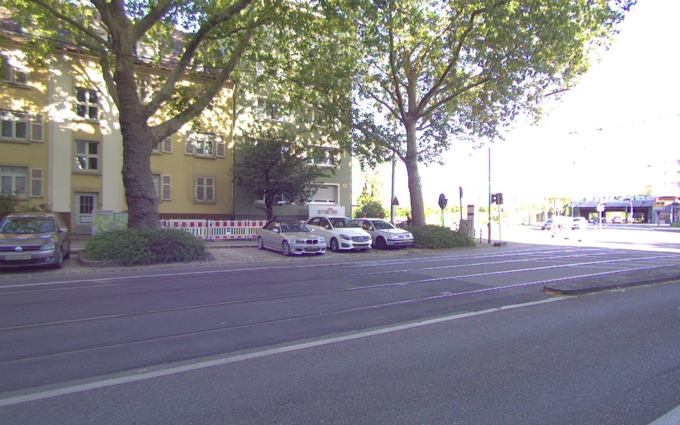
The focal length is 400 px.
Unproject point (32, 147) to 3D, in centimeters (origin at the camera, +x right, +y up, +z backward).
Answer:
(-1689, 340, -2162)

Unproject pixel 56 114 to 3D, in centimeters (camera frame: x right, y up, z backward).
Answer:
(-1587, 528, -2206)

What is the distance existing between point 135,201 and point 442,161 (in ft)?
61.0

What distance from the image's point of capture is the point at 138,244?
12.7 metres

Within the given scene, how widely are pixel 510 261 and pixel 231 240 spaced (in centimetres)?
1291

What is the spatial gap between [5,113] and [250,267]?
65.2ft

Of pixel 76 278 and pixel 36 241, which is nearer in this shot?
pixel 76 278

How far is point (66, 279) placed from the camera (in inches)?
333

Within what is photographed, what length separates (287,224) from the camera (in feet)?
62.2

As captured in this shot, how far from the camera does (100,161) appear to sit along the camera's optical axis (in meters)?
23.2

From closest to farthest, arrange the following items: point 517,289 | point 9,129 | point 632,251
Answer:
point 517,289, point 632,251, point 9,129

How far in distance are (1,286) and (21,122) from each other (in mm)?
18957

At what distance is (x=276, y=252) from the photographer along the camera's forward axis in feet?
51.8

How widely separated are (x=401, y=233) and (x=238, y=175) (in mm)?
12112

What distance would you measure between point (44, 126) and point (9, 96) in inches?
81.6

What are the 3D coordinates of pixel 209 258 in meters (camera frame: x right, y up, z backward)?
(-4.52, -1.52, -13.77)

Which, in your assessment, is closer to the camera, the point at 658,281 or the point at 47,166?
the point at 658,281

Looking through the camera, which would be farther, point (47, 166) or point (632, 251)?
point (47, 166)

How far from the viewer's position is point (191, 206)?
86.7 ft

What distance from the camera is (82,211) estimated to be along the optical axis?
75.5 ft

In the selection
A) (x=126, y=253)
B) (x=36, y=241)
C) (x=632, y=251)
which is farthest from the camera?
(x=632, y=251)

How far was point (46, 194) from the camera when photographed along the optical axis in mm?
21957

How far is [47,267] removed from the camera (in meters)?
11.1
